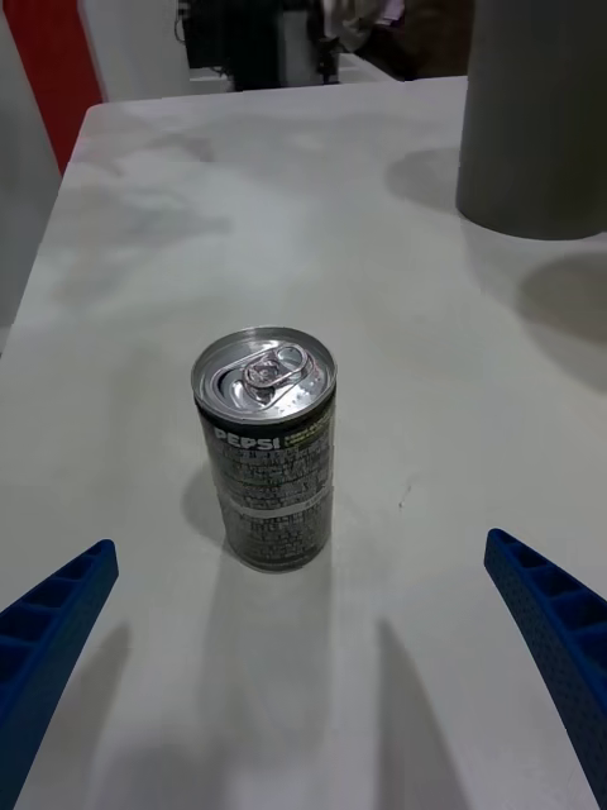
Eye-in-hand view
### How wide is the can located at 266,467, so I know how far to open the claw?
48 millimeters

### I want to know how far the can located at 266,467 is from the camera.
175 millimeters

